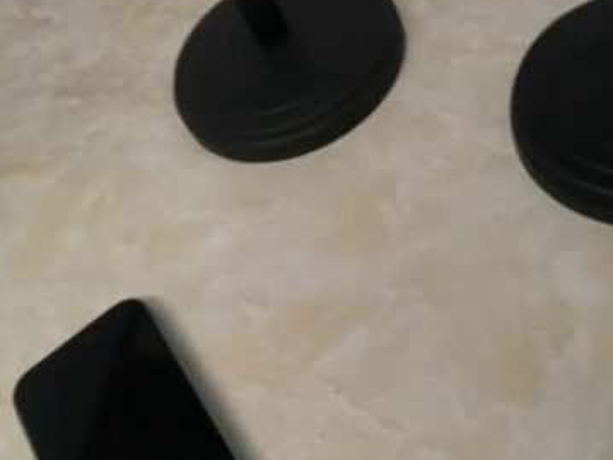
Pixel (275, 144) appears at a camera distance of 15in.
Of pixel (521, 139) and pixel (24, 301), the more distant from the viewpoint is pixel (24, 301).
Ranking pixel (385, 146) and pixel (86, 153) by depth, the farther comes out as pixel (86, 153).
Looking at pixel (311, 312) and pixel (263, 76), the camera sits closer to pixel (311, 312).
Pixel (24, 301) and pixel (263, 76) are 6in apart.
Taking depth into account, pixel (385, 146) and pixel (86, 153) are 6in apart.
